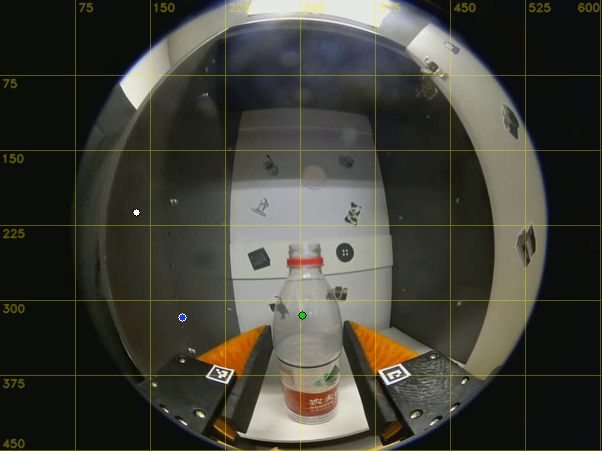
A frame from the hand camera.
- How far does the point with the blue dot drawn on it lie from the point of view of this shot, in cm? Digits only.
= 14.0
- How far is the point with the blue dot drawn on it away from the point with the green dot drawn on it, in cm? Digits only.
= 11.3
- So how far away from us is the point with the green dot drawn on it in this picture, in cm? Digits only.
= 12.4
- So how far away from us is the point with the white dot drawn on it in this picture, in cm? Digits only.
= 10.1
